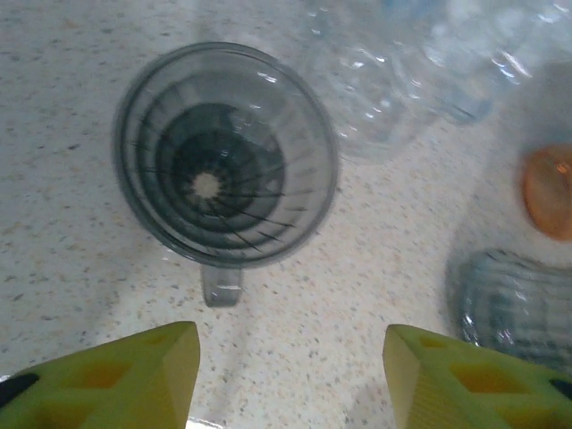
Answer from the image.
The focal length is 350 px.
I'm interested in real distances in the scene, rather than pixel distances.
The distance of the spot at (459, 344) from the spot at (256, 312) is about 18 cm.
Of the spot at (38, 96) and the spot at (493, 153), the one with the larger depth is the spot at (493, 153).
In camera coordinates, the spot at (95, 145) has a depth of 21 cm.
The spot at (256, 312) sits 24 cm from the camera.
